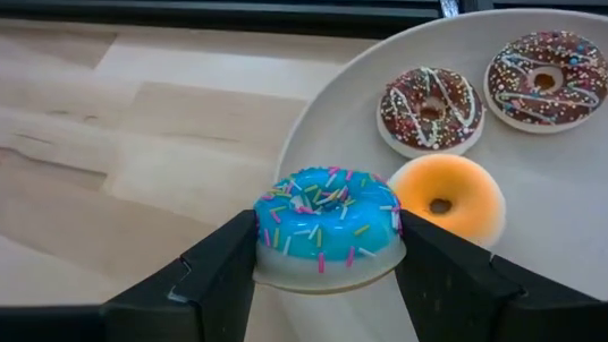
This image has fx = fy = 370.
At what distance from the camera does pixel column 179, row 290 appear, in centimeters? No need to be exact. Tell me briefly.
Seen from the camera, pixel column 179, row 290 lies at a depth of 6 cm.

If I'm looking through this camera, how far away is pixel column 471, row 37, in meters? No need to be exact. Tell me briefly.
The range from the camera to pixel column 471, row 37 is 0.18 m.

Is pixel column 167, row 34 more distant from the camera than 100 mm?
Yes

